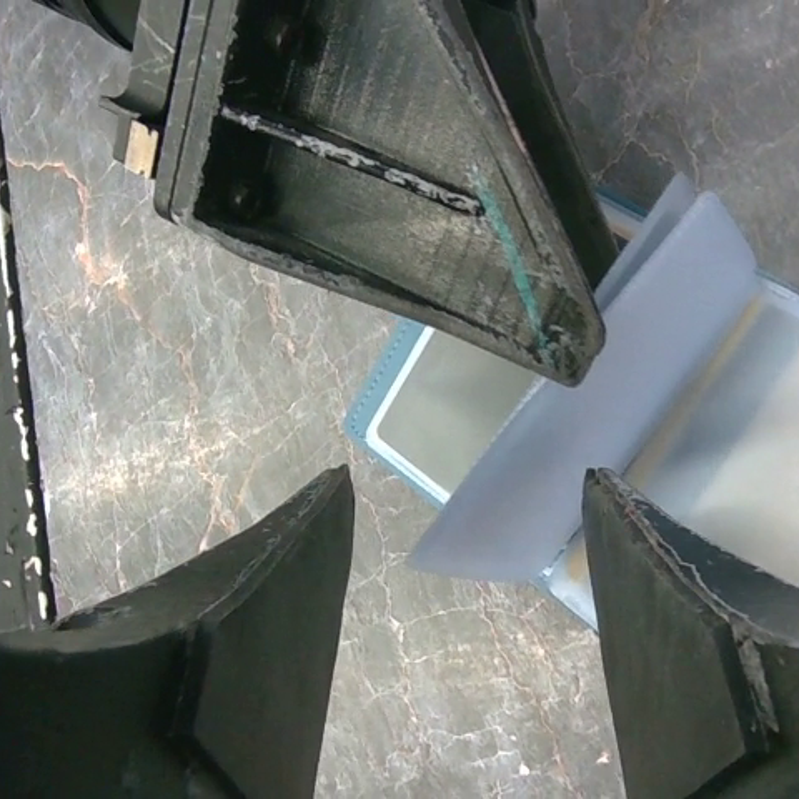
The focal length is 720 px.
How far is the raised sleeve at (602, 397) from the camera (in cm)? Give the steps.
True size ≈ 10.0 cm
Opposite edges: (462, 576), (736, 228)
Apparent size = √((736 - 462)² + (576 - 228)²) = 443 px
Distance from the camera = focal length · true size / apparent size = 720 · 10.0 / 443 = 16.3 cm
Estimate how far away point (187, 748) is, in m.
0.06
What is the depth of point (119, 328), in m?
0.29
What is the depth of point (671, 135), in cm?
19.8
